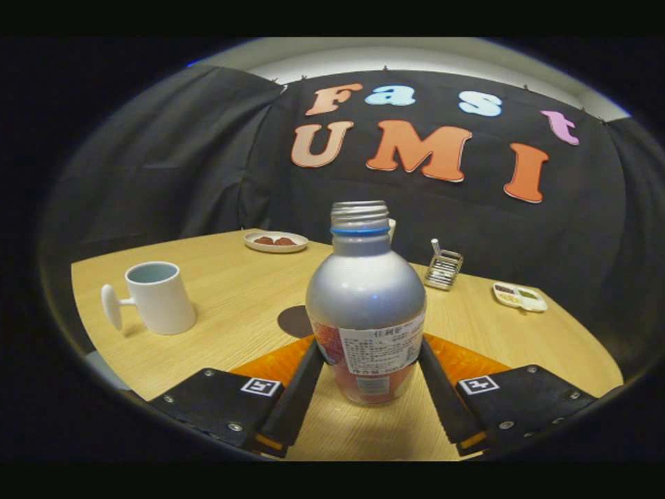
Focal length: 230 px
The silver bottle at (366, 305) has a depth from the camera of ten centimetres.
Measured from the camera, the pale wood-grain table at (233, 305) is thirty-six centimetres away.
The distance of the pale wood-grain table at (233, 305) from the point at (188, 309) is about ten centimetres.
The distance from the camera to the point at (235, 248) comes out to seventy-three centimetres.
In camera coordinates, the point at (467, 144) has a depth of seventy-one centimetres.
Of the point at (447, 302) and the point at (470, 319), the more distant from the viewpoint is the point at (447, 302).
